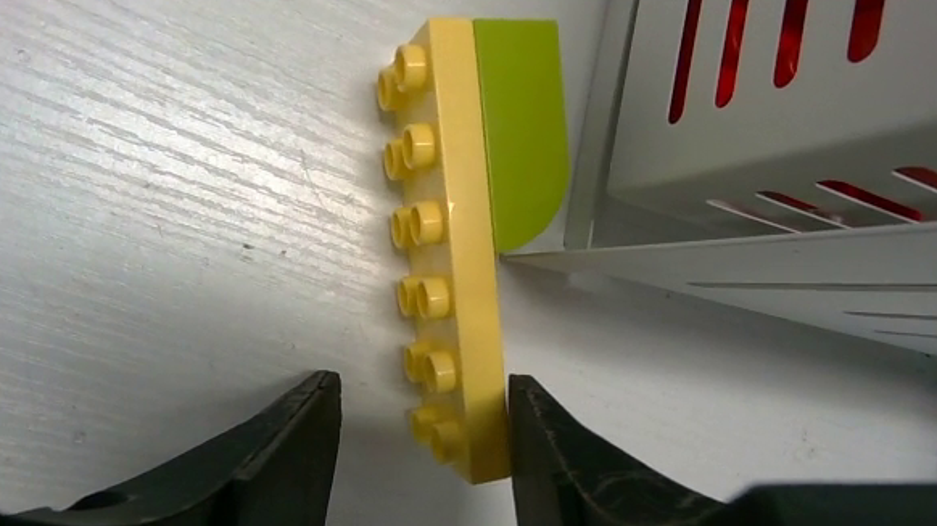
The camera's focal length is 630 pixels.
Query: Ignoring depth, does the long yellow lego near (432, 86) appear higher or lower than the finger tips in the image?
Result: higher
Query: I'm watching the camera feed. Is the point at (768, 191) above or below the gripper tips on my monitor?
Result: above
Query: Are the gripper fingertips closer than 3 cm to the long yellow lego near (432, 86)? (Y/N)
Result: N
